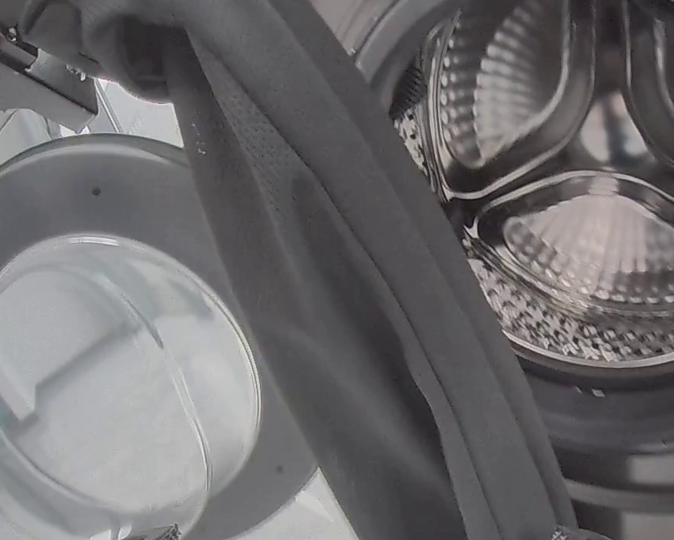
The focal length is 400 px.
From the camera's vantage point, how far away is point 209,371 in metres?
0.329

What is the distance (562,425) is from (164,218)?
1.157 ft

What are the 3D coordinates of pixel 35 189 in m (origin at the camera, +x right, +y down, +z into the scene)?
(-0.252, -0.075, 0.291)

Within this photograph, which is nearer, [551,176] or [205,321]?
[205,321]

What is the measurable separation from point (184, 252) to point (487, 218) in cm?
42.9

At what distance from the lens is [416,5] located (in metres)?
0.194

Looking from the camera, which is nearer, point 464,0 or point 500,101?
point 464,0

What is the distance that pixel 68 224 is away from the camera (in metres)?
0.302

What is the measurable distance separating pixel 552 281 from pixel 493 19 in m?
0.348

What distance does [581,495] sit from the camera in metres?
0.267

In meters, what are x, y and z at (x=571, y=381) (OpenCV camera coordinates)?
(0.200, 0.090, 0.298)

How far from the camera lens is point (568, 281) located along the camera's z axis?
0.495 m

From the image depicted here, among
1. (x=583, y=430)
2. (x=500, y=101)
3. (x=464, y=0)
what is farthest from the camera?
(x=500, y=101)

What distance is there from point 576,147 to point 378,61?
31.1 centimetres

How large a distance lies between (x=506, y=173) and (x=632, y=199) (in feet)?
0.546

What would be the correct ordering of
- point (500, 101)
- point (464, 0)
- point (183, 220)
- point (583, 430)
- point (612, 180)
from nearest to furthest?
point (464, 0) → point (583, 430) → point (183, 220) → point (612, 180) → point (500, 101)

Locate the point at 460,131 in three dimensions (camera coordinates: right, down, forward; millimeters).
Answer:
(171, -197, 540)

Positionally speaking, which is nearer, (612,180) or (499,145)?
(612,180)

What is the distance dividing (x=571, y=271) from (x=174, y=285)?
48.4cm

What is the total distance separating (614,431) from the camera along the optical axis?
0.228m

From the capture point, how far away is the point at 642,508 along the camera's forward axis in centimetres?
22.4

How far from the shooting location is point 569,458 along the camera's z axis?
0.263m

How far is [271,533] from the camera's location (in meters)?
0.666
